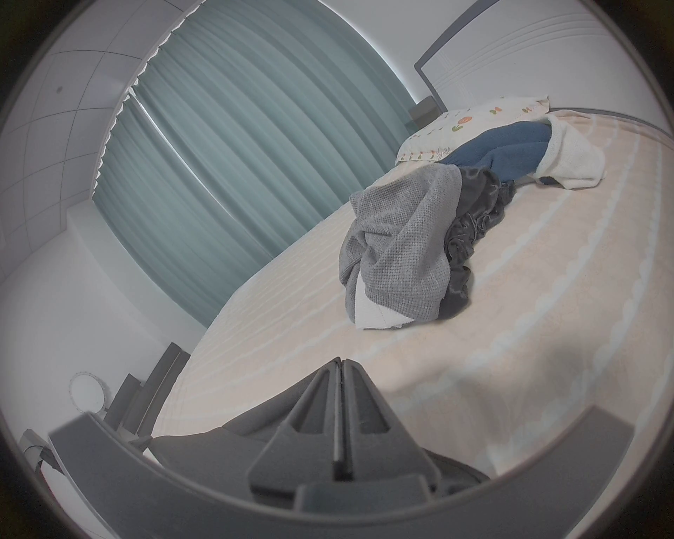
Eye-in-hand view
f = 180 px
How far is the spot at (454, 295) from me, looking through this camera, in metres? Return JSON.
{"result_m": 0.167}
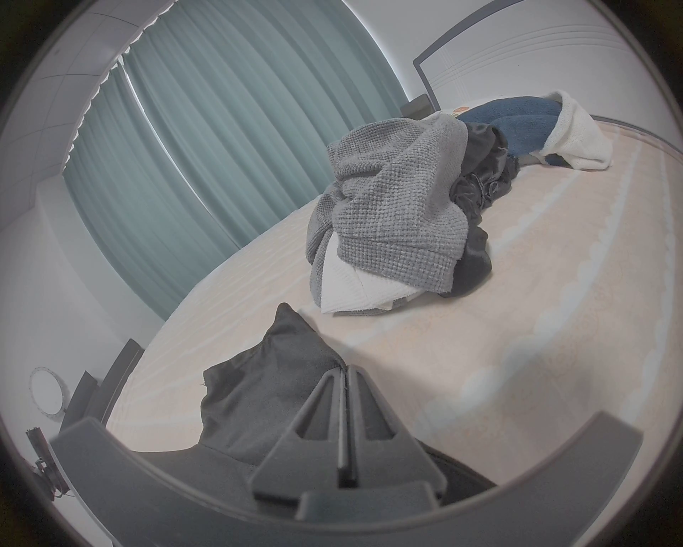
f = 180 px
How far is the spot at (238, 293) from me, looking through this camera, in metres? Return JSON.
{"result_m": 0.405}
